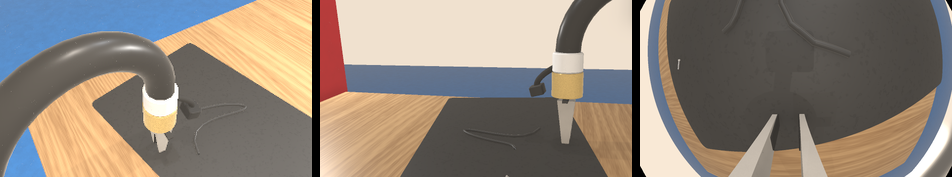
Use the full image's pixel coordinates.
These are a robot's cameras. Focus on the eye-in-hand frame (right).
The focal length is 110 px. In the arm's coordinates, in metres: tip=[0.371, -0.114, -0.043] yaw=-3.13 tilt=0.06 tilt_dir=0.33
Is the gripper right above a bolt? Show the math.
Bolt: pixel (678, 63)
Where the gripper would land: (788, 118)
Error right in the image ≈ -0.200 m
Error up in the image ≈ 0.084 m
Image right, in the arm's axes = (cos(yaw), sin(yaw)) = (cos(-3.13), sin(-3.13)) = (-1.000, -0.012)
Image up, in the arm's axes = (-sin(yaw), cos(yaw)) = (0.012, -1.000)
Move = error right * image right + error up * image up = -0.200 * (-1.000, -0.012) + 0.084 * (0.012, -1.000) = (0.201, -0.082) m
Target = tip + move = (0.371, -0.114) + (0.201, -0.082) = (0.572, -0.196) m
Distance to move = sqrt(0.201^2 + (-0.082)^2) = 0.217 m
Lined up (within 0.02 m)? 0.217 >= 0.02, so no
